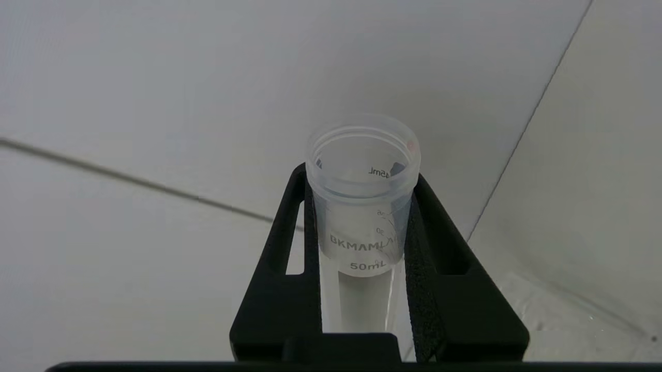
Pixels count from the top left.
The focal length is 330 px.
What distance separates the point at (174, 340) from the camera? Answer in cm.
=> Approx. 34.6 centimetres.
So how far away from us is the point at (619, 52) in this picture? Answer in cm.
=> Approx. 35.1 centimetres.
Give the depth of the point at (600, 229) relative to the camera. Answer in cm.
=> Approx. 31.4 centimetres.
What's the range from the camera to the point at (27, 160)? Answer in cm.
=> Approx. 26.0 centimetres.
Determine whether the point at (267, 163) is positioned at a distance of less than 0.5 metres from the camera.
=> Yes.
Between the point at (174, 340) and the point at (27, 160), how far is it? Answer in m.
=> Approx. 0.215 metres.
